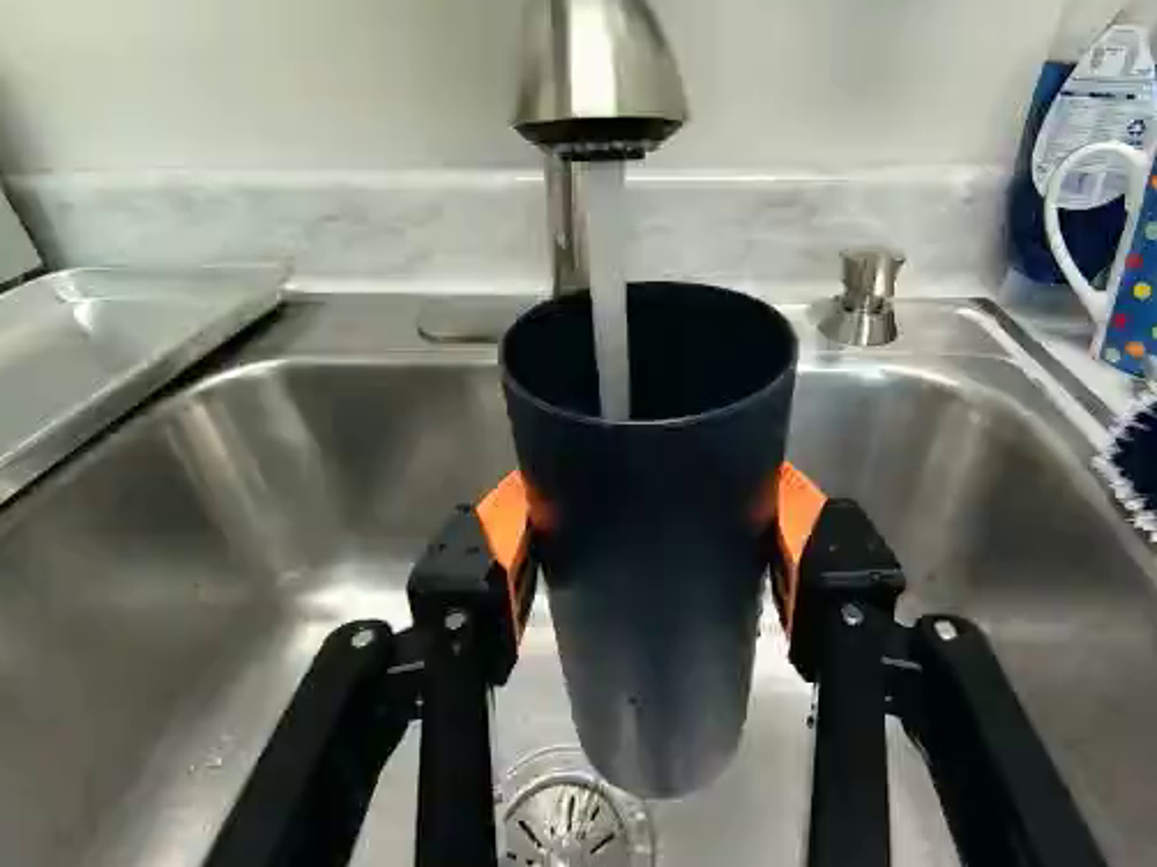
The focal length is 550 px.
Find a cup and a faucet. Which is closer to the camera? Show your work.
Cup: pixel (655, 503), depth ≈ 11.5 cm
Faucet: pixel (598, 70), depth ≈ 14.3 cm
Depths: 11.5 < 14.3
Closer to the camera: cup
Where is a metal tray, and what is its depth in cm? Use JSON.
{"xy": [31, 372], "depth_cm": 38.3}
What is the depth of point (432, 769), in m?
0.094
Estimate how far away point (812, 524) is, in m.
0.147
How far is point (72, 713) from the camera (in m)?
0.281
